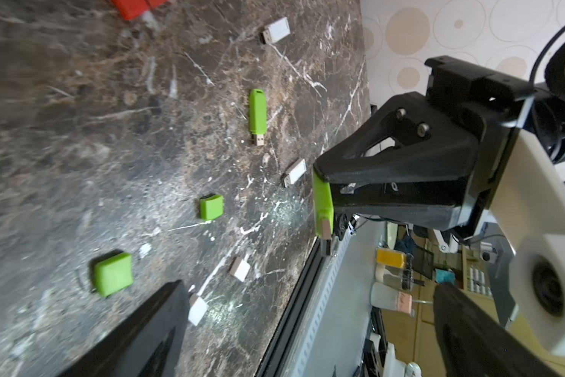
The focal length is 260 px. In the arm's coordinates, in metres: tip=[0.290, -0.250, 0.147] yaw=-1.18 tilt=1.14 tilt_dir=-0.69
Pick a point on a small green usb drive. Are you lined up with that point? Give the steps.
Small green usb drive: pixel (256, 102)
Going straight down, the gripper lands at: (113, 235)
Offset right in the image: about 0.127 m
Offset up in the image: about 0.094 m
Image right, in the arm's axes = (cos(yaw), sin(yaw)) = (cos(-1.18), sin(-1.18)) = (0.381, -0.925)
Image up, in the arm's axes = (-sin(yaw), cos(yaw)) = (0.925, 0.381)
Move = offset right * image right + offset up * image up = 0.127 * (0.381, -0.925) + 0.094 * (0.925, 0.381) = (0.135, -0.082) m
Target = tip + move = (0.290, -0.250) + (0.135, -0.082) = (0.425, -0.332) m
Length of the move = sqrt(0.135^2 + (-0.082)^2) = 0.158 m
Lined up (within 0.02 m)? 0.158 >= 0.02, so no
